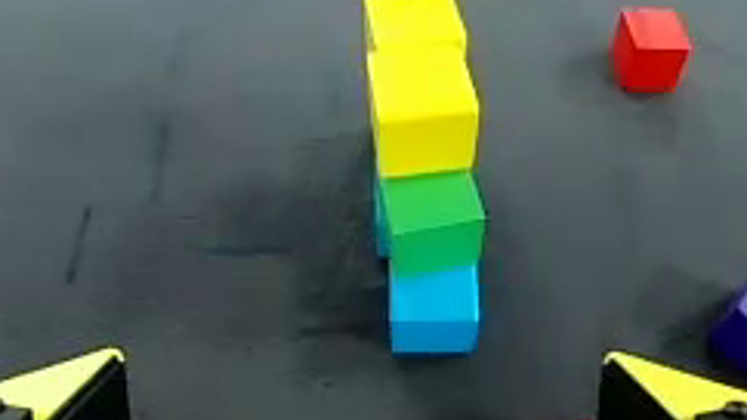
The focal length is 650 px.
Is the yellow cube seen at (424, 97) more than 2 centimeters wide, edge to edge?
Yes
